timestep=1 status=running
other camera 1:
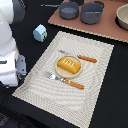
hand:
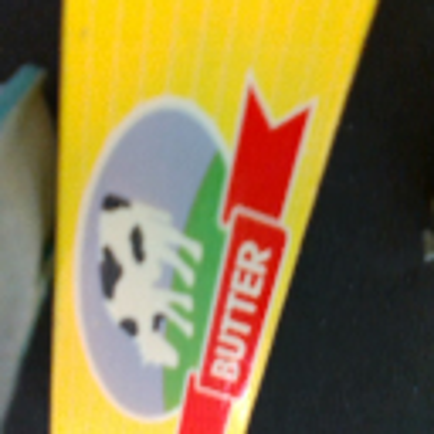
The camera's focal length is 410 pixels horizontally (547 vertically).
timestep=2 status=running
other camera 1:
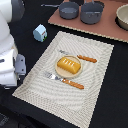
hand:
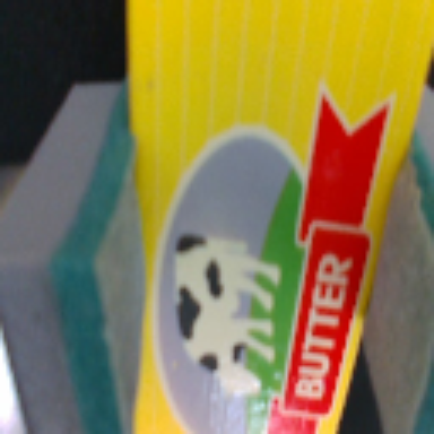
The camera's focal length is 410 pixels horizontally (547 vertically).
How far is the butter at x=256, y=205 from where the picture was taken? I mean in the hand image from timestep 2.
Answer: 7.1 cm
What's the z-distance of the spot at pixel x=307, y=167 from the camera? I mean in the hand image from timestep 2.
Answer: 6.9 cm
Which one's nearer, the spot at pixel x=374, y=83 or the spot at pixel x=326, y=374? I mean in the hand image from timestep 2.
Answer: the spot at pixel x=374, y=83
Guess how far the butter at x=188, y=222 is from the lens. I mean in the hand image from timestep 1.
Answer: 6.0 cm
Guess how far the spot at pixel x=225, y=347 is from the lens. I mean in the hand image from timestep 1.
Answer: 6.8 cm
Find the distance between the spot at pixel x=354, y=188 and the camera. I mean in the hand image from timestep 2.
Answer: 7.0 cm
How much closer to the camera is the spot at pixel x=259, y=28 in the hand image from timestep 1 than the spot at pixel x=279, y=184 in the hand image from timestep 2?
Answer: 2.0 cm
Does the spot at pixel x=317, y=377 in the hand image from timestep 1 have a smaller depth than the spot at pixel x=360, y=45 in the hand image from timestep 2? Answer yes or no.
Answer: no
